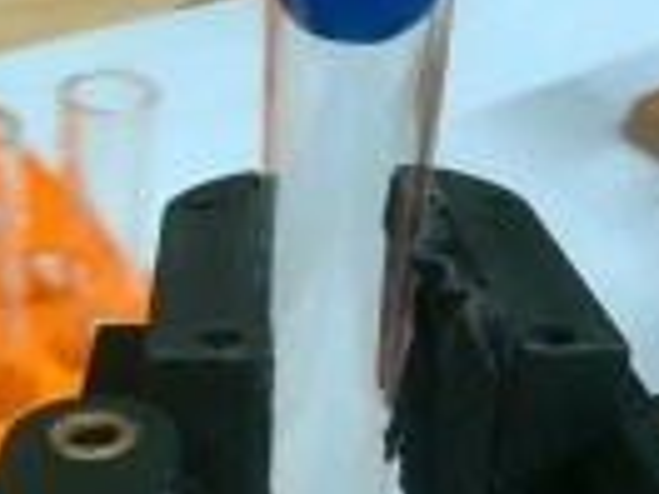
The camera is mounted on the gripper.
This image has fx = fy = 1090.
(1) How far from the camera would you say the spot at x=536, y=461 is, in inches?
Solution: 3.0 inches
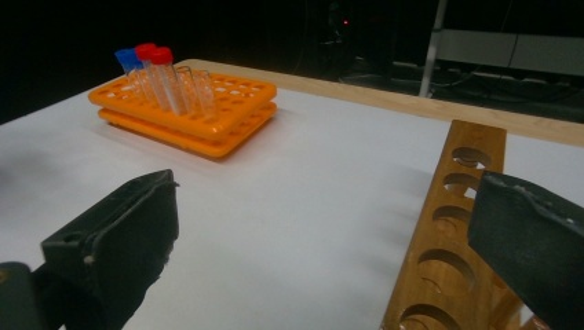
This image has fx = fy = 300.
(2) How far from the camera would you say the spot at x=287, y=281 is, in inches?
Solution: 8.7 inches
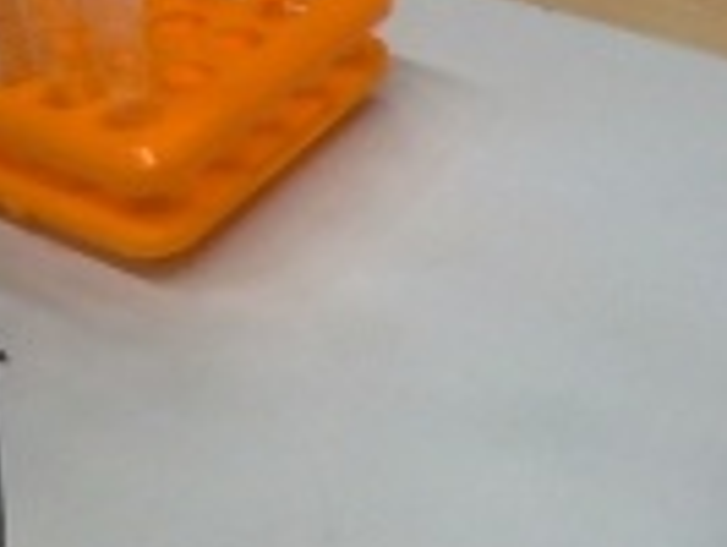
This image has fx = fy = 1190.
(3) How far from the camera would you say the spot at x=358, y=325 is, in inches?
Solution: 12.9 inches
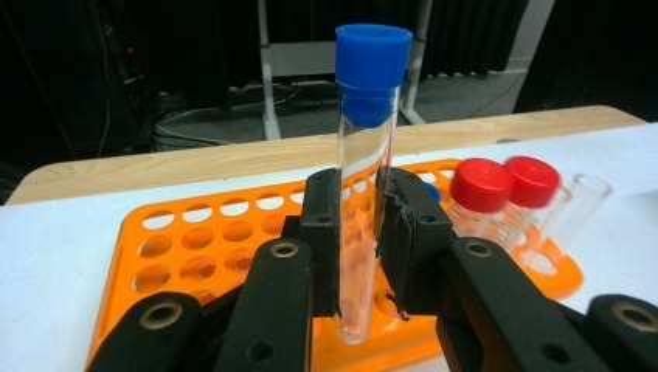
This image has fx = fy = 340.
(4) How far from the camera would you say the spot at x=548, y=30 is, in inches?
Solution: 48.6 inches
